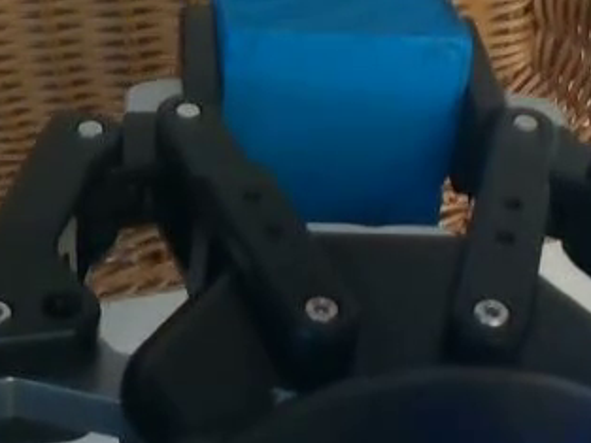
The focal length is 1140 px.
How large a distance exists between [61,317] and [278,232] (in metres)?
0.031

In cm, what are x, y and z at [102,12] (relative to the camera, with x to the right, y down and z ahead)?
(-6.4, -7.0, 38.1)

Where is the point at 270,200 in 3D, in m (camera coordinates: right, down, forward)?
(-0.003, -0.003, 0.157)

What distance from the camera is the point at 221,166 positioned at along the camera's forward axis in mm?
164

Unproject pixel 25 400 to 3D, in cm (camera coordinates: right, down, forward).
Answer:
(-3.5, 2.3, 14.7)

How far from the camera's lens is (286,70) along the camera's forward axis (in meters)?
0.197

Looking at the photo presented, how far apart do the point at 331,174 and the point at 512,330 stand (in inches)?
2.94

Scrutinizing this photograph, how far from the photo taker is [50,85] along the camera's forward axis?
0.395 m

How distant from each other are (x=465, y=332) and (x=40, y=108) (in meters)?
0.288

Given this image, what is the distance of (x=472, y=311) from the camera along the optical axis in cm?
13.9

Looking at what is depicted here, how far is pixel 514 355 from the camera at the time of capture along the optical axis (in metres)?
0.137

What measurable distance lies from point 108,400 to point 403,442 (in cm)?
4.6

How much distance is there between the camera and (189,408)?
133mm

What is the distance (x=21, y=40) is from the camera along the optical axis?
1.255 feet

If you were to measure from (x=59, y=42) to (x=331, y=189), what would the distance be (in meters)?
0.205

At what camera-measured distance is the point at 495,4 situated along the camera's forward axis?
399mm

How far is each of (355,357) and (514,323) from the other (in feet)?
0.062

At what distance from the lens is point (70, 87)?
1.297 ft
